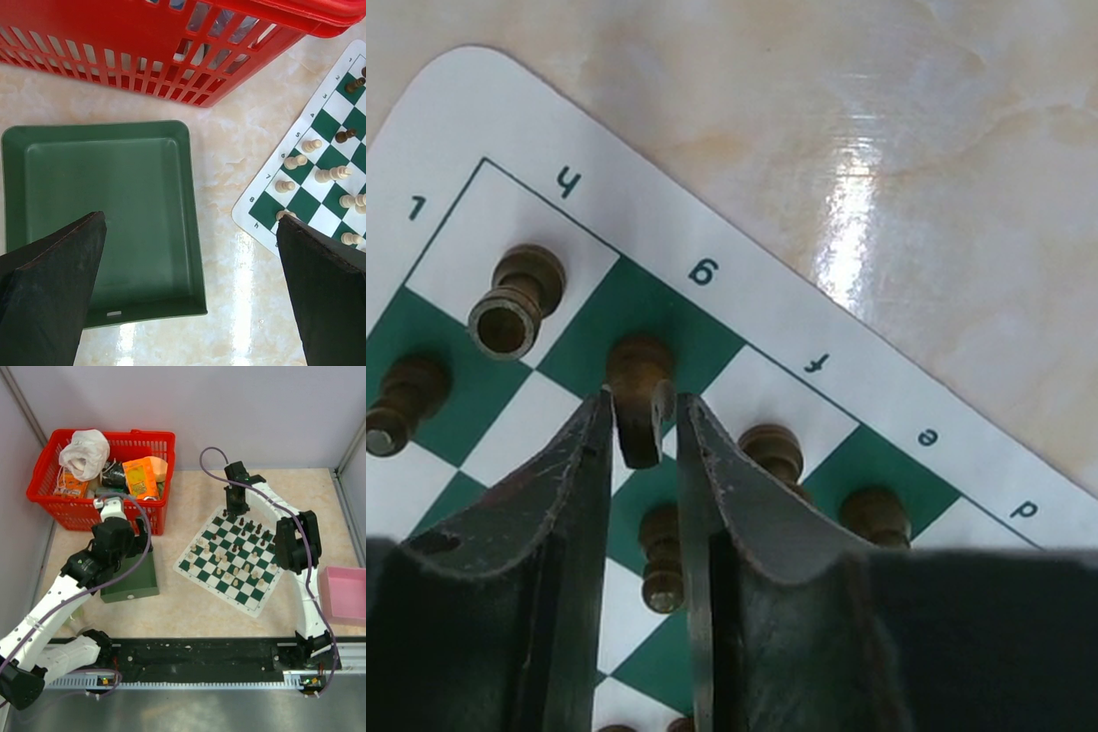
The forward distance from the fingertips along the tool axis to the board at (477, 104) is 5.0 cm.
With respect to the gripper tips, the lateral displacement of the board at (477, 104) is 3.6 cm left.
